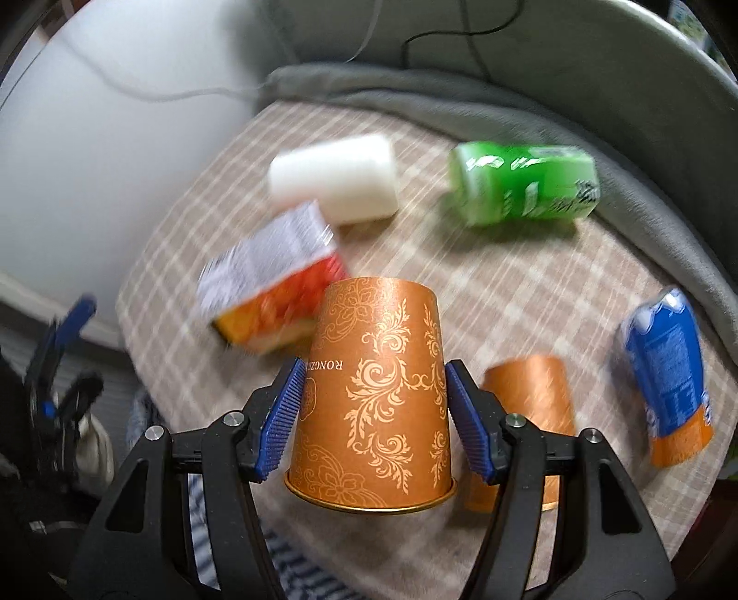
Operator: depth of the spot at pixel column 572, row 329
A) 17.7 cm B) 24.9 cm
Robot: A
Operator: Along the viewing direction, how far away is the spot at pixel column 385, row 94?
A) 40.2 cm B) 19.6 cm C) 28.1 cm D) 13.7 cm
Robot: C
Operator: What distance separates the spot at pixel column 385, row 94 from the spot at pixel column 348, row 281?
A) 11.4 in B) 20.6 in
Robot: A
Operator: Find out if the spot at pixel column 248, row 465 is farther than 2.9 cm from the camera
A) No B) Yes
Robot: B
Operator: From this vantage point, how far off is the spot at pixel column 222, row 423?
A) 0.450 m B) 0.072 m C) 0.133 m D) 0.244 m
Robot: B
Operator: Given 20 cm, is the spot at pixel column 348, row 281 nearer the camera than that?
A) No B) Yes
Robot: B
